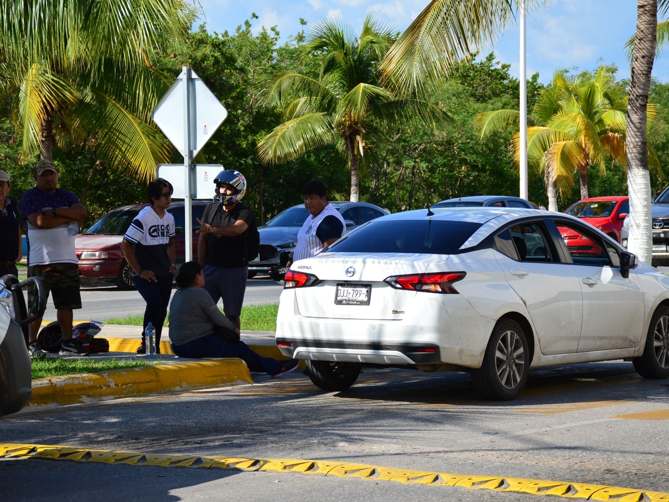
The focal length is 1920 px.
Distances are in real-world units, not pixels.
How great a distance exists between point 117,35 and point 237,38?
56.8 meters

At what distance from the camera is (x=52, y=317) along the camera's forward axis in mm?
28260

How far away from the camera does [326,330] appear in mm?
14912

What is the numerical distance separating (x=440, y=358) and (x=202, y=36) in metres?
50.5

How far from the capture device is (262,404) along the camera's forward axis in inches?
602

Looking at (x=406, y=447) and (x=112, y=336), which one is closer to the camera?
(x=406, y=447)

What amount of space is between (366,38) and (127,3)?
3898 cm

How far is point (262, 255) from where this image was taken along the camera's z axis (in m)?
39.2

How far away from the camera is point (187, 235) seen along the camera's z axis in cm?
2071

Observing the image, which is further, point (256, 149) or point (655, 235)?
point (256, 149)

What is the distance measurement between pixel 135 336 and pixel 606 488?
1295cm

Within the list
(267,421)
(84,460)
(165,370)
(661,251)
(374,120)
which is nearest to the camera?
(84,460)

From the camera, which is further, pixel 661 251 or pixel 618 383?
pixel 661 251

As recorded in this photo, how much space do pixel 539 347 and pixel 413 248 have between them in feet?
4.48

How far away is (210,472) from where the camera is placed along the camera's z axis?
34.6 ft

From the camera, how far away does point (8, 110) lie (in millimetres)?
52049

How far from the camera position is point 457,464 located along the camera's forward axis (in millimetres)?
10826

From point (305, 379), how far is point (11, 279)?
705 centimetres

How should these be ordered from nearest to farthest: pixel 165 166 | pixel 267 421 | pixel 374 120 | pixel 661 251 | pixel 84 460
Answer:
pixel 84 460 → pixel 267 421 → pixel 165 166 → pixel 661 251 → pixel 374 120

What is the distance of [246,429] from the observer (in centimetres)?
1305

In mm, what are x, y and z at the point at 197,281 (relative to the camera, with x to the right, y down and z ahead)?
(-1284, 282, 17965)

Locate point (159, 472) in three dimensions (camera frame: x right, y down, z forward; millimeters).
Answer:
(-969, 1223, 10634)

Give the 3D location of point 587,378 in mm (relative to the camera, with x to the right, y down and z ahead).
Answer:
(2367, 1199, 18024)
